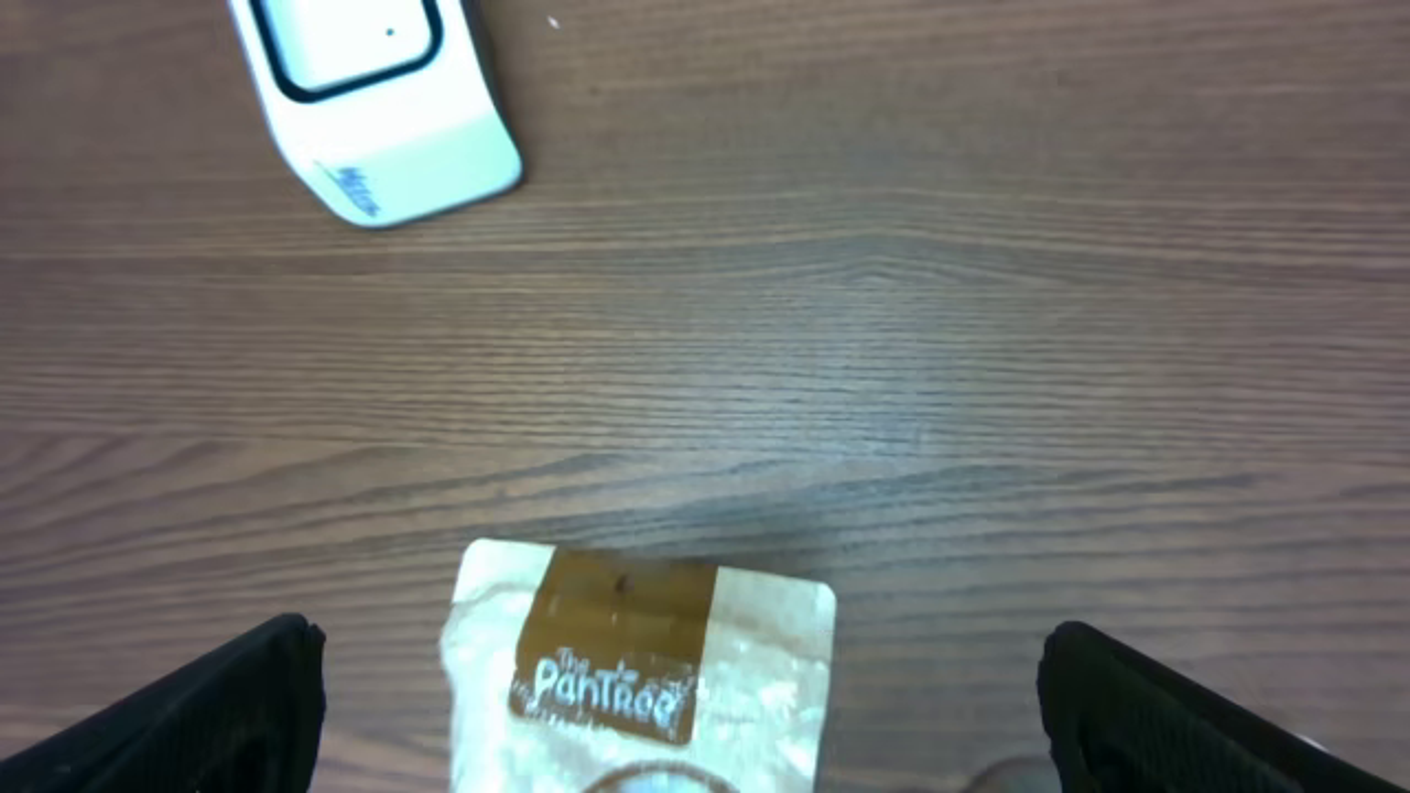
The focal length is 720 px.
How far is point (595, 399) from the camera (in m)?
0.315
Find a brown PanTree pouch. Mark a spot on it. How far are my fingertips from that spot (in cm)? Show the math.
Where the fingertips would meet: at (697, 655), depth ~ 9.5 cm
Brown PanTree pouch: at (640, 668), depth ~ 25.5 cm
Forward = object depth - fingertip depth = 25.5 - 9.5 = 16.0 cm
Right of the fingertips ~ -2.1 cm
Down from the fingertips ~ 6.4 cm
Distance = sqrt(forward**2 + right**2 + down**2) = sqrt(16.0**2 + (-2.1)**2 + 6.4**2) = 17.4 cm
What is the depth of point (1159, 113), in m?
0.315
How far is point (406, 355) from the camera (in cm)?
32.9
